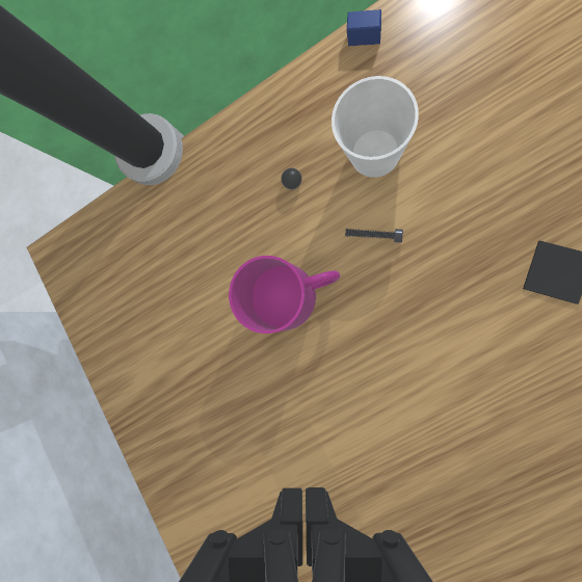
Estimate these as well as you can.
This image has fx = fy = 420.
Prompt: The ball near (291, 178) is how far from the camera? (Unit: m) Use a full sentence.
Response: The estimated depth of the ball near (291, 178) from the camera is 0.490 metres.

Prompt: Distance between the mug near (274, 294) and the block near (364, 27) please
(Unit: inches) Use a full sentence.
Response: The segment joining the mug near (274, 294) and the block near (364, 27) has a length of 12.7 inches.

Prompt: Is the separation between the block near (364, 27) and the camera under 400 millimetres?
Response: No

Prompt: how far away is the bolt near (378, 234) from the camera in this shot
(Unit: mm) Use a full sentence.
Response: The z-distance from the camera to the bolt near (378, 234) is 478 millimetres.

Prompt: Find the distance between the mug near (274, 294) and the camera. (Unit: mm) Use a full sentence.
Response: Measured from the camera, the mug near (274, 294) is 509 millimetres away.

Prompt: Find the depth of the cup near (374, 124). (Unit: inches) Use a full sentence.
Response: The z-distance from the camera to the cup near (374, 124) is 18.9 inches.

